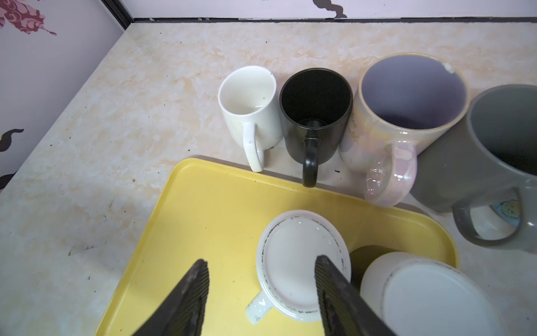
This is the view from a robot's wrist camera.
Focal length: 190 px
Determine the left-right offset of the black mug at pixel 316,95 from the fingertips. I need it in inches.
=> right: 3.1 inches
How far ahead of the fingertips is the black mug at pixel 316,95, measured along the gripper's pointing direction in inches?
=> around 7.9 inches
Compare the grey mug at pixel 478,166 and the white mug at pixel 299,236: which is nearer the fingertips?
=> the white mug
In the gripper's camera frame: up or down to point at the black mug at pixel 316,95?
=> up
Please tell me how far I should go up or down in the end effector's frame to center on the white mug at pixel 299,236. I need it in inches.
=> down: 1.9 inches
